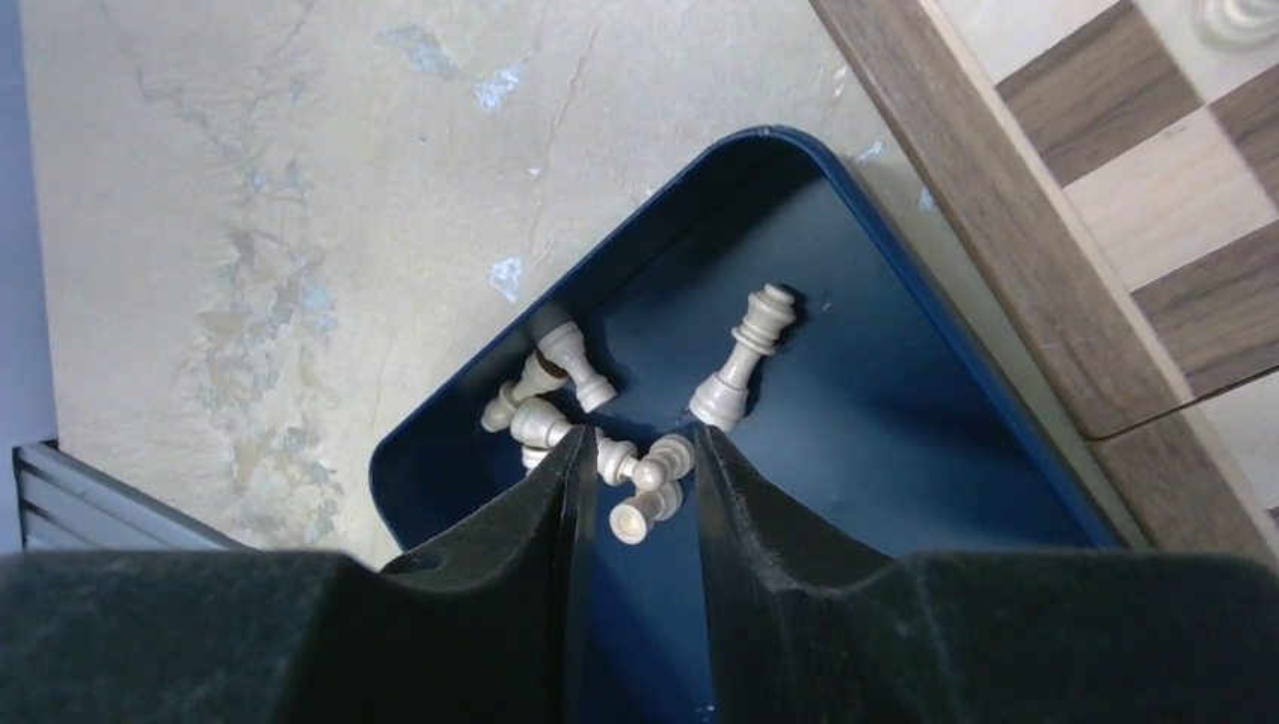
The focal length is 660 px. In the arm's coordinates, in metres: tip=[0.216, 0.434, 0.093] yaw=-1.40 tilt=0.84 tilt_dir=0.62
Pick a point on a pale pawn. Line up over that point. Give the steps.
Pale pawn: pixel (717, 406)
Where the gripper would land: (736, 391)
Error right in the picture ≈ -0.006 m
Error up in the picture ≈ -0.005 m
Picture right, in the arm's axes = (cos(yaw), sin(yaw)) = (cos(-1.40), sin(-1.40)) = (0.170, -0.985)
Picture up, in the arm's axes = (-sin(yaw), cos(yaw)) = (0.985, 0.170)
Move = error right × picture right + error up × picture up = -0.006 × (0.170, -0.985) + (-0.005) × (0.985, 0.170) = (-0.006, 0.005) m
Goal = tip + move = (0.216, 0.434) + (-0.006, 0.005) = (0.210, 0.439) m
Length of the move = √((-0.006)² + 0.005²) = 0.008 m
Lined up to begin with (within 0.02 m)? 0.008 < 0.02, so yes
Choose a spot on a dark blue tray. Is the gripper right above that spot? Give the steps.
Dark blue tray: pixel (890, 433)
Where the gripper would land: (736, 391)
Error right in the picture ≈ 0.046 m
Error up in the picture ≈ -0.012 m
Picture right, in the arm's axes = (cos(yaw), sin(yaw)) = (cos(-1.40), sin(-1.40)) = (0.170, -0.985)
Picture up, in the arm's axes = (-sin(yaw), cos(yaw)) = (0.985, 0.170)
Move = error right × picture right + error up × picture up = 0.046 × (0.170, -0.985) + (-0.012) × (0.985, 0.170) = (-0.004, -0.047) m
Goal = tip + move = (0.216, 0.434) + (-0.004, -0.047) = (0.212, 0.387) m
Length of the move = √((-0.004)² + (-0.047)²) = 0.047 m
Lined up (within 0.02 m)? 0.047 ≥ 0.02, so no
